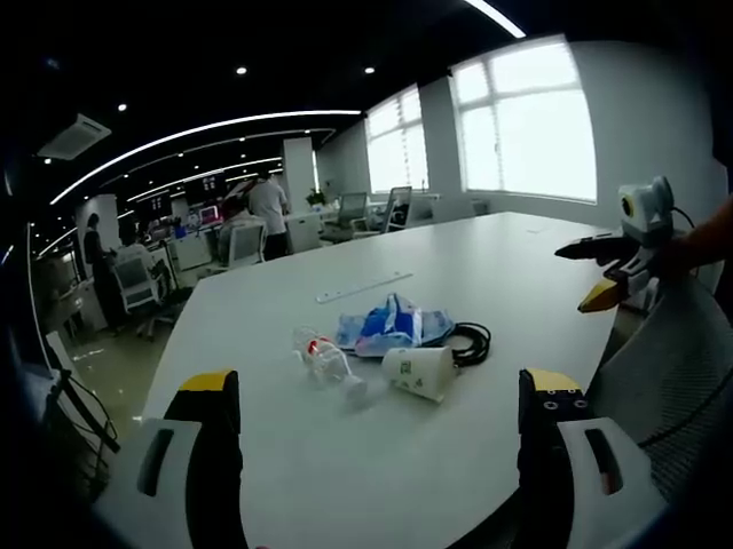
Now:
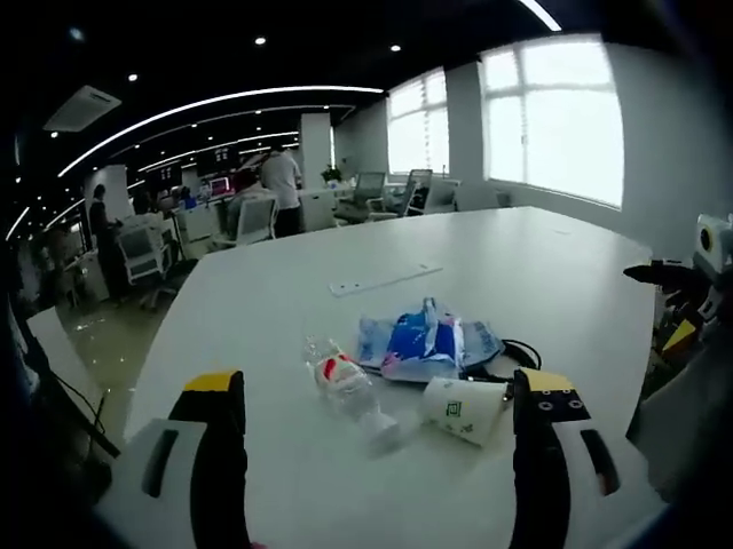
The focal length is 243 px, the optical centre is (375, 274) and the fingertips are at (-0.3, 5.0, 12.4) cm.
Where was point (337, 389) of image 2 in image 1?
[319, 361]
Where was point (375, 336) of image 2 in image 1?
[351, 328]
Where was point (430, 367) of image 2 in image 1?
[390, 343]
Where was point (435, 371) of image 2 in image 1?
[395, 345]
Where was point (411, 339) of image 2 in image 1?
[379, 326]
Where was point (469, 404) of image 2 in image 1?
[417, 363]
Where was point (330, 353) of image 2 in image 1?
[313, 338]
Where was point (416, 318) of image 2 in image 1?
[383, 310]
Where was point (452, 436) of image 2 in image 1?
[412, 394]
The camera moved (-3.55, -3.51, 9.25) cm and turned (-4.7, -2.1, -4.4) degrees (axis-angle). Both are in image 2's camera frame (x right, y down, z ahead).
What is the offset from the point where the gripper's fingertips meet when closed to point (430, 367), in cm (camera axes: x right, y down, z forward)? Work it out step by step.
Same point in image 1: (390, 343)
Lens distortion: too large to triangulate
Estimated depth ≈ 26.7 cm
Right of the camera ≈ 6.4 cm
Down from the camera ≈ 11.0 cm
From the fingertips = (right, down, depth) − fingertips = (6.4, 11.0, 26.7) − (-0.3, 5.0, 12.4) = (6.7, 6.0, 14.3) cm
Between the fingers? no
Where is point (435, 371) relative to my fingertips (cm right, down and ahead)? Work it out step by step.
Same point in image 1: (395, 345)
Lens distortion: too large to triangulate
Estimated depth ≈ 26.7 cm
Right of the camera ≈ 7.2 cm
Down from the camera ≈ 11.5 cm
From the fingertips = (right, down, depth) − fingertips = (7.2, 11.5, 26.7) − (-0.3, 5.0, 12.4) = (7.5, 6.5, 14.3) cm
Between the fingers? no
